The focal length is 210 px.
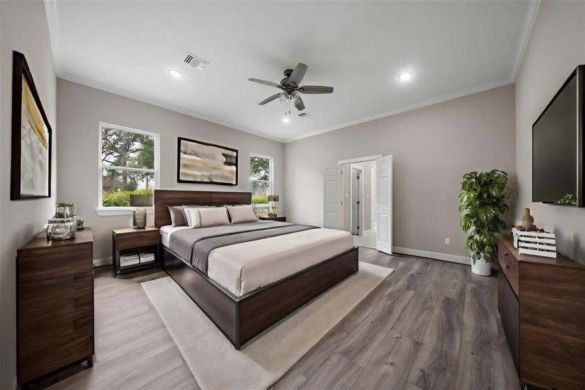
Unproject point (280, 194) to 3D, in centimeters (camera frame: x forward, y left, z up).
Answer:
(671, 37, 3)

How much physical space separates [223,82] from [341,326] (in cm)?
367

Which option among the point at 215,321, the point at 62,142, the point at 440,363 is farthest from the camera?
the point at 62,142

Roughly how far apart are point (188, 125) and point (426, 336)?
5.10m

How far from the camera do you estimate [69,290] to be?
1.44 metres

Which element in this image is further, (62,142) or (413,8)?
(62,142)

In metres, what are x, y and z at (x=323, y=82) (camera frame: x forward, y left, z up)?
(3.40, -0.50, 1.79)

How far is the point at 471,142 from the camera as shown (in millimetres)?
3668

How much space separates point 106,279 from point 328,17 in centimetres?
433

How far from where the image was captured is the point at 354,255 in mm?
3219

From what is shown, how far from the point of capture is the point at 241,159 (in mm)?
5547

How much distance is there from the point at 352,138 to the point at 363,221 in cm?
309

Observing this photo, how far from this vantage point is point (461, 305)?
93.0 inches

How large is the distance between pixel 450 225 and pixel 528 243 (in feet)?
8.69

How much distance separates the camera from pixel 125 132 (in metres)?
3.86

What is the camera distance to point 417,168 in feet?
13.8

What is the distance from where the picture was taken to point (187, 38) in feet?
8.08

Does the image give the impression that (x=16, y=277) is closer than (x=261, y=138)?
Yes

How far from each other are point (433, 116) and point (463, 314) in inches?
134

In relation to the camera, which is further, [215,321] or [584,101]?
[215,321]

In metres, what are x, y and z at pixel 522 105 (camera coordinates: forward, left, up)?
(2.85, -3.06, 1.19)

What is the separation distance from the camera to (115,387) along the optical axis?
4.47 ft

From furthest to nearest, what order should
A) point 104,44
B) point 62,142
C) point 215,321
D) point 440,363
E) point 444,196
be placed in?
point 444,196 → point 62,142 → point 104,44 → point 215,321 → point 440,363
